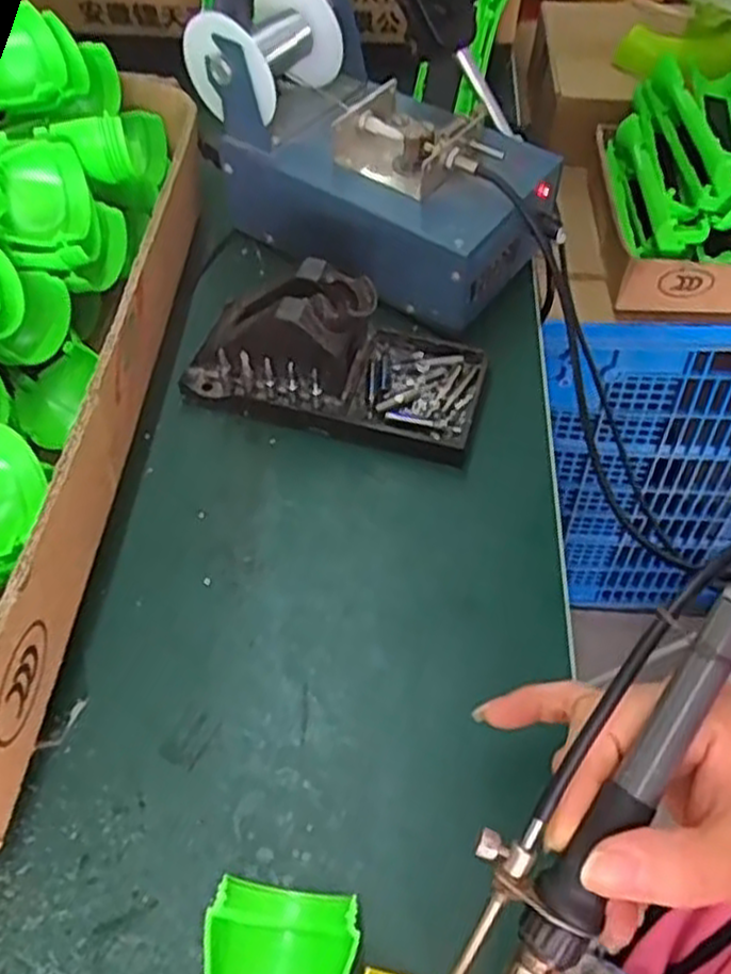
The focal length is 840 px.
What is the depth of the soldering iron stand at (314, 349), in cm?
45.2
